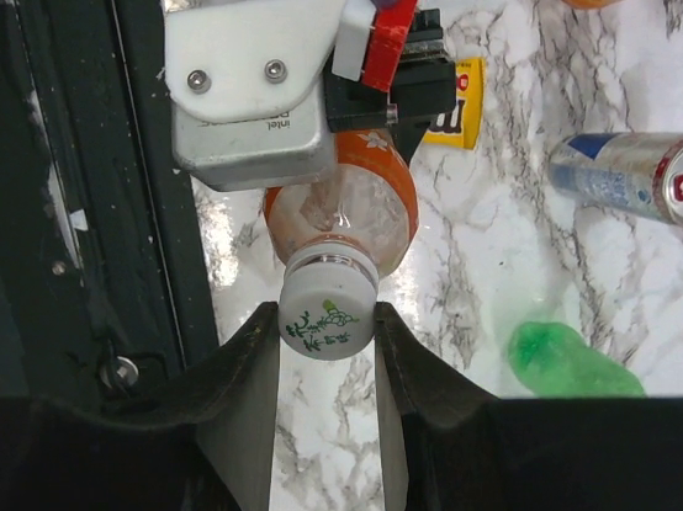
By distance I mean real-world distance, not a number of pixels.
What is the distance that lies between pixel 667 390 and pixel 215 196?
0.44 metres

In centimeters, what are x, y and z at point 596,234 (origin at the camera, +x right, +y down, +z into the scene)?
(21.2, -1.7, 39.8)

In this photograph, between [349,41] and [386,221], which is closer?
[349,41]

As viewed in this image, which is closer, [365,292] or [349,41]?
[349,41]

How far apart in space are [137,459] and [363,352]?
0.38 metres

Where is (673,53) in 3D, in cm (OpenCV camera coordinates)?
(25.7, -15.6, 36.4)

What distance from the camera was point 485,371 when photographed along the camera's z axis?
0.42 meters

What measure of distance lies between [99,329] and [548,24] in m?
0.43

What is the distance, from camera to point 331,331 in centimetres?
13.8

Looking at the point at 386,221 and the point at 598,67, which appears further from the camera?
the point at 598,67

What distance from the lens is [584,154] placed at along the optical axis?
0.33 metres

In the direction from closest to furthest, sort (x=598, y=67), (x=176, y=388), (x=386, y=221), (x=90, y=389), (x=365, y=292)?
(x=176, y=388) → (x=365, y=292) → (x=386, y=221) → (x=598, y=67) → (x=90, y=389)

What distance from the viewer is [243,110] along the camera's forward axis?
0.12m

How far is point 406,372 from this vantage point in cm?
8.9

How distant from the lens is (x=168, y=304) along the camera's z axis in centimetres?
40.2

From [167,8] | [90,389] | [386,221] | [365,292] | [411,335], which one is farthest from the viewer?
[90,389]

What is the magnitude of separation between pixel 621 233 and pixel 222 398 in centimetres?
41.2

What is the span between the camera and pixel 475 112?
1.170ft

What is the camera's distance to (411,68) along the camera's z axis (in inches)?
6.52

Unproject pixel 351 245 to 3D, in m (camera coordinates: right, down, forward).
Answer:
(0.003, -0.003, 0.152)

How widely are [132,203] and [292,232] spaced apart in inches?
9.65

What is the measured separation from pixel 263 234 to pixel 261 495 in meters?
0.30

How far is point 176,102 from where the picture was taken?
123 millimetres
